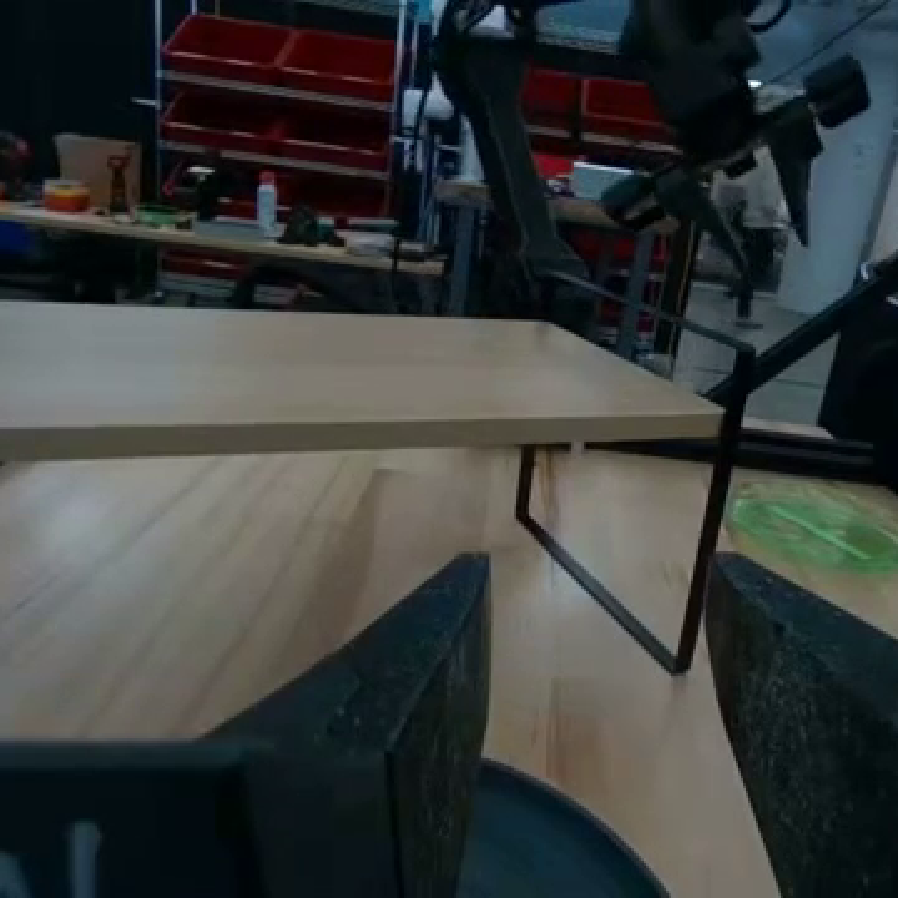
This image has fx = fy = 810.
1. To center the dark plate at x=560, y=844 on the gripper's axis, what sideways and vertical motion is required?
left 0.1 inches / down 6.3 inches
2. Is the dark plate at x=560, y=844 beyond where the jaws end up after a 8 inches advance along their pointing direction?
nope
